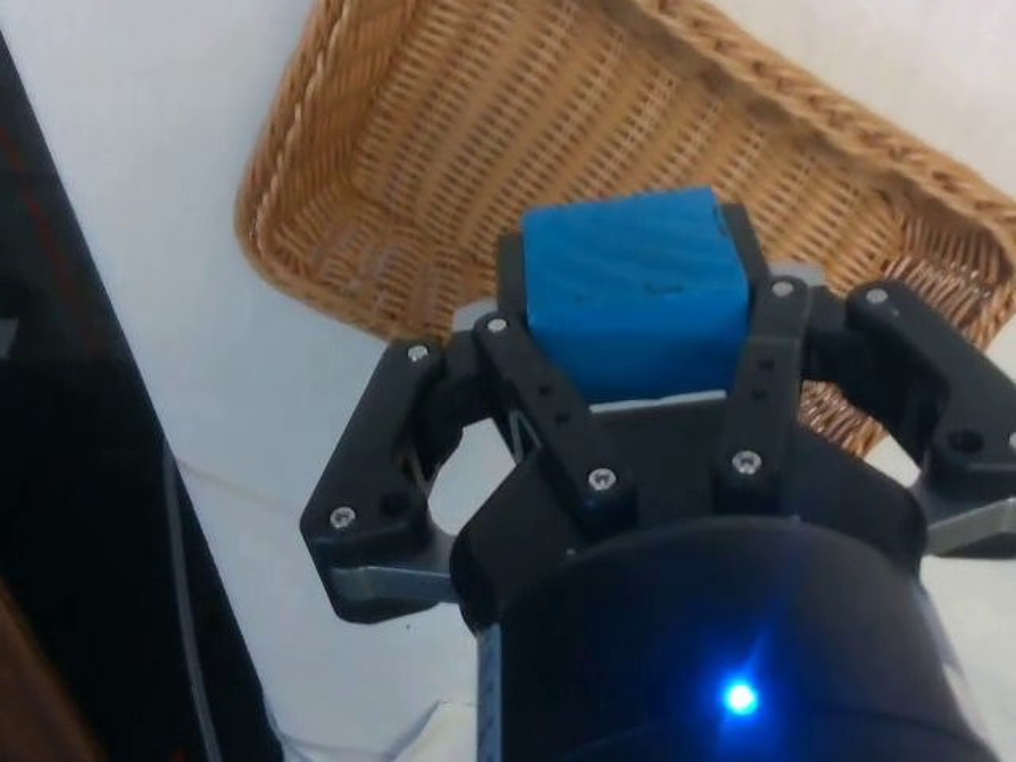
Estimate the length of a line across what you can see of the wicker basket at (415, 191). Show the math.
Actual size ≈ 27.7 cm
Edges: (250, 163), (977, 177)
Size in the image = √((977 − 250)² + (177 − 163)²) = 727 px
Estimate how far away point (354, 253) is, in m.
0.432
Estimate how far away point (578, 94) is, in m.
0.405
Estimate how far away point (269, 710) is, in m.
0.761
